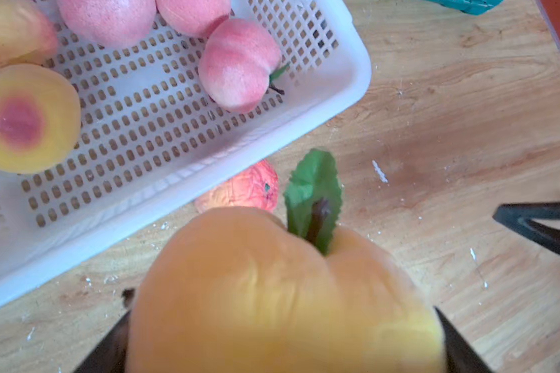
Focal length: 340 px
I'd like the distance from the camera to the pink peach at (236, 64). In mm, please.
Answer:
Somewhere near 295 millimeters.
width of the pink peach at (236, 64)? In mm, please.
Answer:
Maybe 63 millimeters.
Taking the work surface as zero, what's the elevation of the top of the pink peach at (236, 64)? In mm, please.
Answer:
It reaches 79 millimeters.
